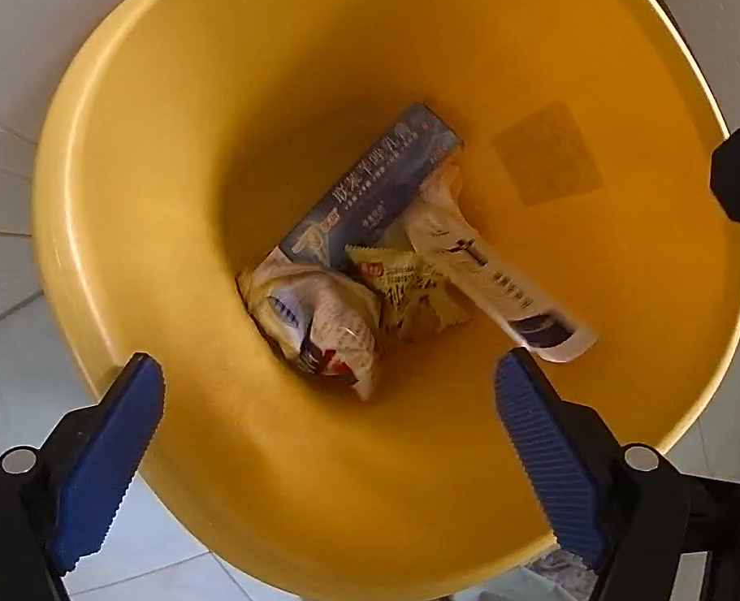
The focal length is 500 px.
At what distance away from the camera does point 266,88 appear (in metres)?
0.218

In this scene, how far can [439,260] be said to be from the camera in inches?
12.08

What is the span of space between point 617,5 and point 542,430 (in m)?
0.159

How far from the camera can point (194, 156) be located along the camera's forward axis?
8.47 inches

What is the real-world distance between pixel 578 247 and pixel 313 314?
0.510 ft

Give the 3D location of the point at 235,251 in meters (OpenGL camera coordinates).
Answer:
(-0.086, 0.031, -0.311)

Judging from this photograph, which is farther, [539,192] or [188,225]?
[539,192]

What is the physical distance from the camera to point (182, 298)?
193 millimetres

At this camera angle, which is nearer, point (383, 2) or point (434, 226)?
point (383, 2)

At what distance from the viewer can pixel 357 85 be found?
275mm

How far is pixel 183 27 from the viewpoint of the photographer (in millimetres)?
131

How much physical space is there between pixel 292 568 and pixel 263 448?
0.194 ft

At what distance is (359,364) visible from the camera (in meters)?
0.294

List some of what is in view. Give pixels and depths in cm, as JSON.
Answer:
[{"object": "yellow wrapper", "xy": [415, 293], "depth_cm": 32.1}, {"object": "white tube", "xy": [503, 286], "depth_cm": 28.4}, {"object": "dark blue box", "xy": [373, 187], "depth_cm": 30.3}, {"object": "crumpled snack bag", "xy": [323, 325], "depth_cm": 28.9}, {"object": "yellow trash bin", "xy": [203, 144], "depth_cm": 21.7}]

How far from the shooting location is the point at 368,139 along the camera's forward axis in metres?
0.325

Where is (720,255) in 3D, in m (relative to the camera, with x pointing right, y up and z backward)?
(0.142, 0.012, -0.164)

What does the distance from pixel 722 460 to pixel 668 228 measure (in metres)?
0.868

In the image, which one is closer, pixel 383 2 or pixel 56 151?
pixel 56 151
